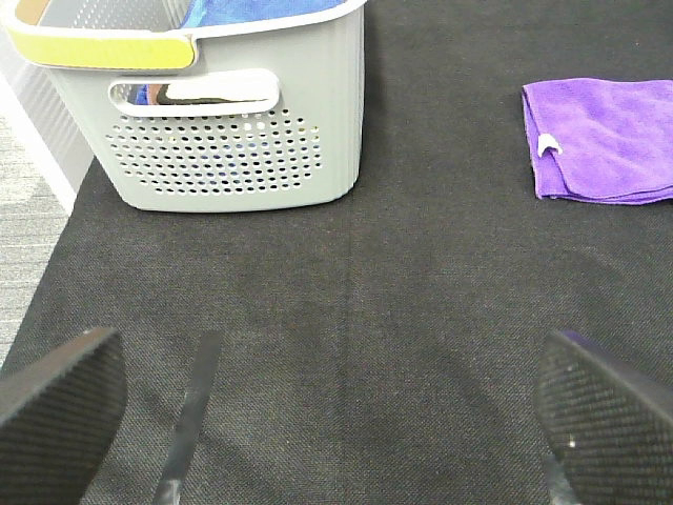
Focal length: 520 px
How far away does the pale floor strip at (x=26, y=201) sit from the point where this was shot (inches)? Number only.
55.9
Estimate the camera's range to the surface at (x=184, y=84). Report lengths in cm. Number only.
36.6
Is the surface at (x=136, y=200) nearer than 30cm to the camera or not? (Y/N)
N
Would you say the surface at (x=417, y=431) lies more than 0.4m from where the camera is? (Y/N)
N
